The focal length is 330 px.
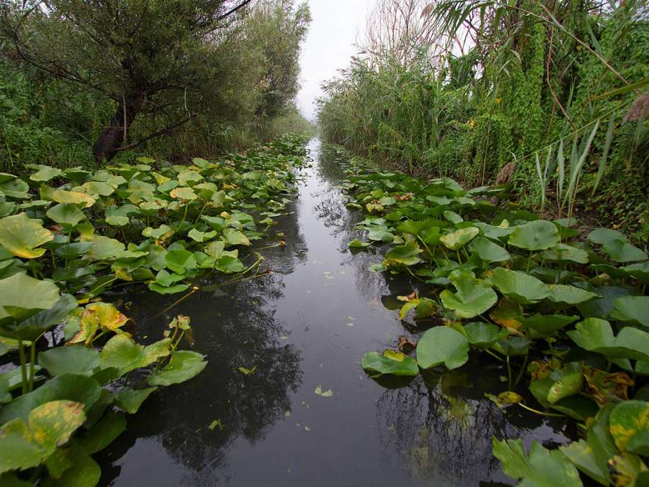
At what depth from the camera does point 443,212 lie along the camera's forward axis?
7.23 feet

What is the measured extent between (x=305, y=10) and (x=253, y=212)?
11.0m

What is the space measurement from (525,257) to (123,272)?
6.68 ft

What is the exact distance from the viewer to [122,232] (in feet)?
6.96

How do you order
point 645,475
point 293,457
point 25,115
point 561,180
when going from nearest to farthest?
1. point 645,475
2. point 293,457
3. point 561,180
4. point 25,115

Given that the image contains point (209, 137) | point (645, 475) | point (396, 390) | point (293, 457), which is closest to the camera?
point (645, 475)

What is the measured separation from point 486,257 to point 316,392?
979 mm

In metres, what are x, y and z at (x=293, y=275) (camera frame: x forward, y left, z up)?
(2.00, 0.19, -0.19)

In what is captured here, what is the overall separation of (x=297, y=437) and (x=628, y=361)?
934 mm

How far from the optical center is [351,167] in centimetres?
606

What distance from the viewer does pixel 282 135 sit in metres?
14.7

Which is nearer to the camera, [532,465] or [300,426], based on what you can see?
[532,465]

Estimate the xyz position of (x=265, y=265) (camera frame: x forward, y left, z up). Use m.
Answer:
(2.10, 0.37, -0.14)

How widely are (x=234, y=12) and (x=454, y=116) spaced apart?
9.64ft

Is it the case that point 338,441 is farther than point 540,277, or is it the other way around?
point 540,277

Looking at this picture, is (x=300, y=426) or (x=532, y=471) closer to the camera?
(x=532, y=471)

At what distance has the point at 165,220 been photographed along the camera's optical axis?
236 centimetres

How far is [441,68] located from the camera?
142 inches

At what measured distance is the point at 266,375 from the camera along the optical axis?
3.87 feet

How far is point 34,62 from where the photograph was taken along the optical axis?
9.71ft

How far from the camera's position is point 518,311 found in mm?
1293

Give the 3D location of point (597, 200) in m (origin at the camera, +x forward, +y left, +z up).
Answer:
(2.04, -1.65, 0.26)

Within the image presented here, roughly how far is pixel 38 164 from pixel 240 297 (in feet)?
7.22
